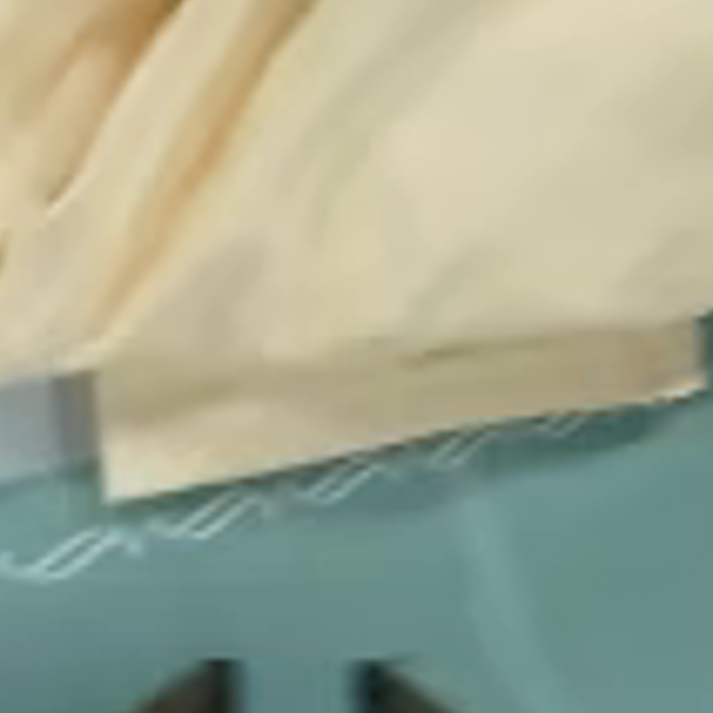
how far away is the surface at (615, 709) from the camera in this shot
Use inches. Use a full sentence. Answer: From the viewpoint of this photo, the surface at (615, 709) is 16.4 inches away.
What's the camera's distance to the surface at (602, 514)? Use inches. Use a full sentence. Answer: The surface at (602, 514) appears at a camera distance of 16.5 inches.
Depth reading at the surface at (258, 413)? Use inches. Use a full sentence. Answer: Looking through the camera, the surface at (258, 413) is about 14.3 inches away.
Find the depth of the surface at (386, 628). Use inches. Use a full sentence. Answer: The camera is separated from the surface at (386, 628) by 15.0 inches.
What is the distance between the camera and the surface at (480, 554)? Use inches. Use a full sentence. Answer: As far as I can tell, the surface at (480, 554) is 15.6 inches from the camera.
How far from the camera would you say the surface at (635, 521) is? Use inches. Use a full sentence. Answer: The z-distance from the camera to the surface at (635, 521) is 16.7 inches.
